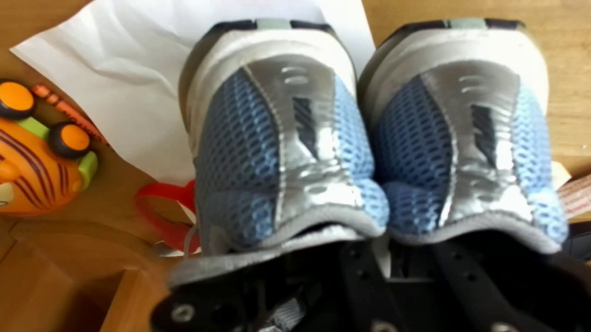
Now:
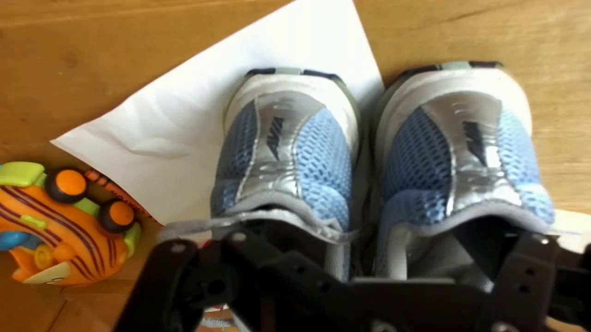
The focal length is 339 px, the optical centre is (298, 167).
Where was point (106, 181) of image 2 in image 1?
[57, 100]
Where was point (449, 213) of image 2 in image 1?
moved
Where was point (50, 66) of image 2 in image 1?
out of view
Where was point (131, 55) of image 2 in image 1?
out of view
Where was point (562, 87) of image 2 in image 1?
[541, 14]
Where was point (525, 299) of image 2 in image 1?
on the gripper
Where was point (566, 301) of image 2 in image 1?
on the gripper
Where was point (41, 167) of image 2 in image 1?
out of view
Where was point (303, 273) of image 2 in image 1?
on the gripper
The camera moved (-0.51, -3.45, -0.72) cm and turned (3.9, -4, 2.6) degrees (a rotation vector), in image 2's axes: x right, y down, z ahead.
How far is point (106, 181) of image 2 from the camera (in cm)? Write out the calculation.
Match in image 1: (57, 100)
Lens distortion: small
Without the rotation = (57, 100) rotated by (-3.9, 4, -2.6) degrees = (91, 136)
Disparity in y = 136 - 181 = -45 px
Pixels from centre = 136 - 167 = -31 px
Depth = (focal length * move down - pixels from centre * move ahead) / disparity = (339 * (-3.45) - (-31) * (-0.72)) / (-45) = (-1169.55 - 22.32) / (-45) = -1191.87 / (-45) = 26.5 cm
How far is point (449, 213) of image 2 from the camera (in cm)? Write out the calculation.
Match in image 1: it moved, so can't triangulate
Depth ≈ 12.7 cm
